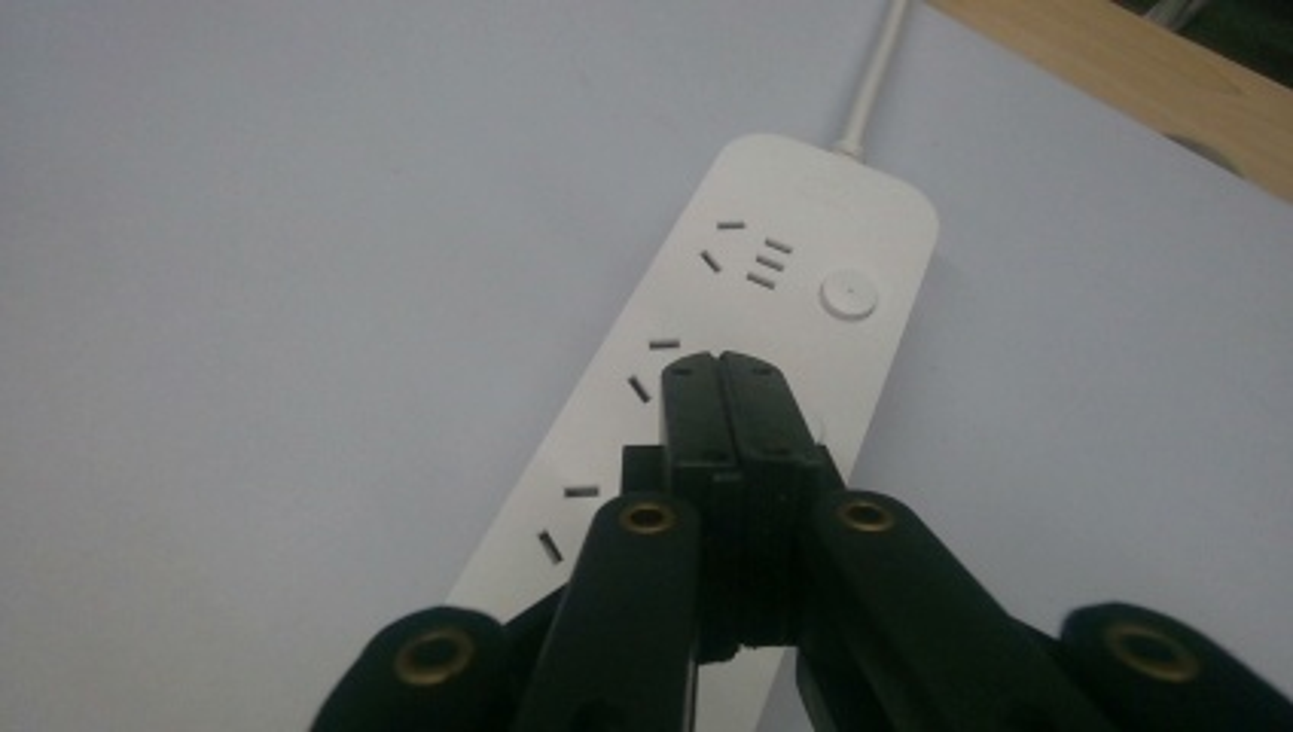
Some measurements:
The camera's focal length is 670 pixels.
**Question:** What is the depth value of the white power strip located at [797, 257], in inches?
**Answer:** The photo places the white power strip located at [797, 257] at a depth of 7.0 inches.

